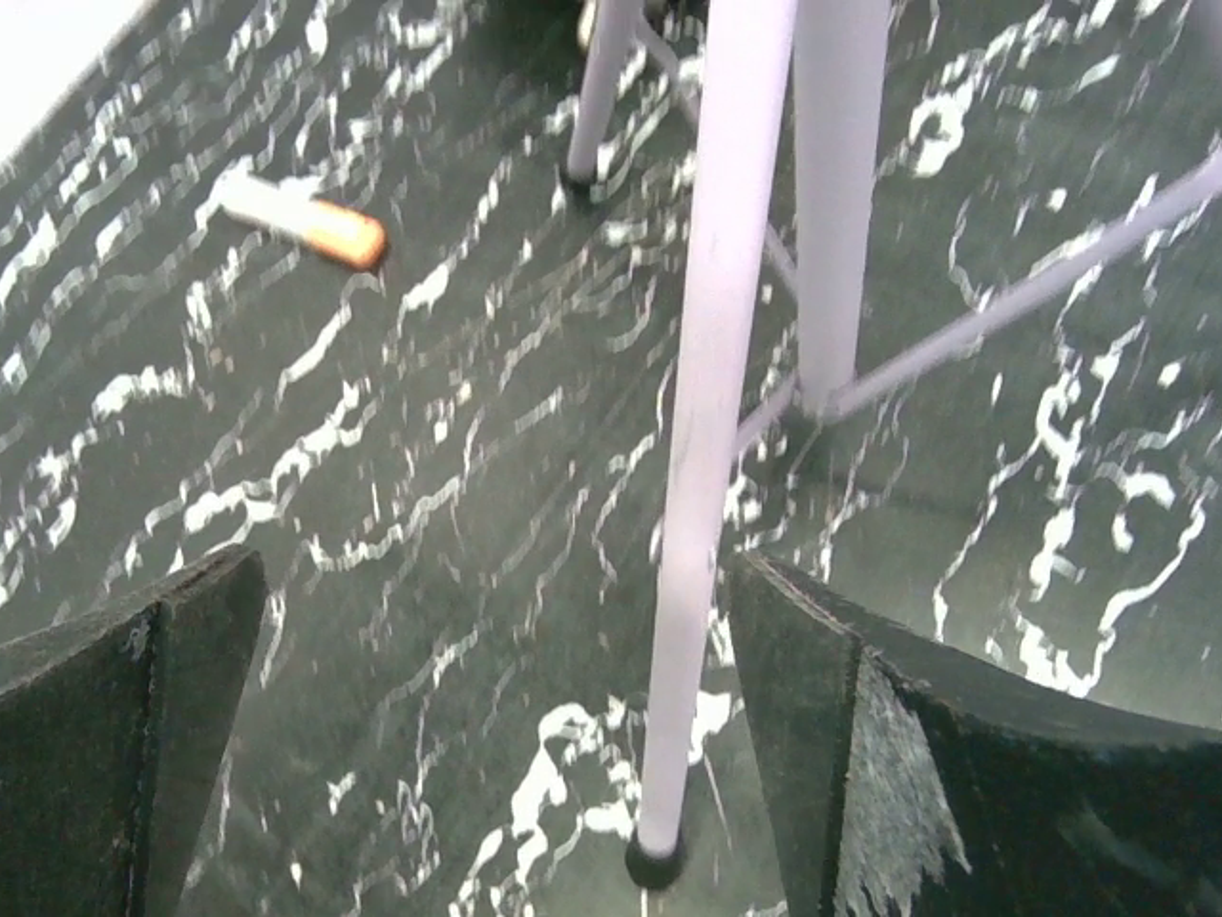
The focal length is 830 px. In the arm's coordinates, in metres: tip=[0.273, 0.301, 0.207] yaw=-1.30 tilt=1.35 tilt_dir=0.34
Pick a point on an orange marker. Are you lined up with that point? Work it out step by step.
Orange marker: pixel (344, 234)
Spot straight below the gripper: (664, 727)
Error right in the picture ≈ -0.145 m
Error up in the picture ≈ 0.259 m
Picture right, in the arm's axes = (cos(yaw), sin(yaw)) = (cos(-1.30), sin(-1.30)) = (0.267, -0.964)
Picture up, in the arm's axes = (-sin(yaw), cos(yaw)) = (0.964, 0.267)
Move = error right · picture right + error up · picture up = -0.145 · (0.267, -0.964) + 0.259 · (0.964, 0.267) = (0.211, 0.209) m
Goal = tip + move = (0.273, 0.301) + (0.211, 0.209) = (0.484, 0.510) m
Distance to move = √(0.211² + 0.209²) = 0.297 m
Lined up (within 0.02 m)? 0.297 ≥ 0.02, so no
